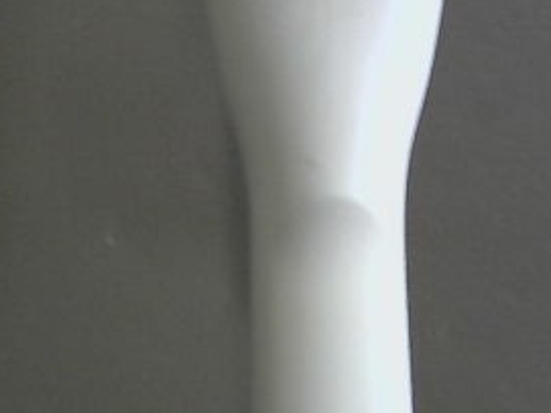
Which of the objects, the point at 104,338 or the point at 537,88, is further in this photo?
the point at 104,338

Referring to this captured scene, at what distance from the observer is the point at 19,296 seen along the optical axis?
0.270m

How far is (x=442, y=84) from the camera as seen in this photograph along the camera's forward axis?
0.248 m

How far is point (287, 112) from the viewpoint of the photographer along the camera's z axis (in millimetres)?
125

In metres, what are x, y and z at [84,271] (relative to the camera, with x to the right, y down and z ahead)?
(-0.054, 0.018, 0.267)

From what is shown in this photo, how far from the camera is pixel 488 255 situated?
0.253m

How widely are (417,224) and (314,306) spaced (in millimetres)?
134

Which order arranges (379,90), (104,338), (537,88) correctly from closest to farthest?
(379,90) < (537,88) < (104,338)

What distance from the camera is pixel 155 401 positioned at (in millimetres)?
270

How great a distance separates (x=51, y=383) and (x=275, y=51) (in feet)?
0.576

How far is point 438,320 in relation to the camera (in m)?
0.257

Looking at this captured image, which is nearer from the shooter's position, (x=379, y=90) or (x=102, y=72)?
(x=379, y=90)

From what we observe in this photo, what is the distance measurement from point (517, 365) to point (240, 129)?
6.01 inches

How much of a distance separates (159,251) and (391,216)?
0.470ft

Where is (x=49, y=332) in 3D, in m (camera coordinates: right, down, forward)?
(-0.064, 0.036, 0.270)

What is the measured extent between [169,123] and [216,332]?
60mm

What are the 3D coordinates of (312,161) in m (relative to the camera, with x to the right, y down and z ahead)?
(0.005, -0.006, 0.125)

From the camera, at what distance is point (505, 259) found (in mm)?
253

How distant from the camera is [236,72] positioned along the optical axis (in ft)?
0.425

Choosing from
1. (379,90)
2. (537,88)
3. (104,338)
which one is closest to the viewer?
(379,90)

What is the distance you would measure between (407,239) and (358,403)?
0.135m

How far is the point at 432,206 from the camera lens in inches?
9.95

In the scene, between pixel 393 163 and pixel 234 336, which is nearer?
pixel 393 163
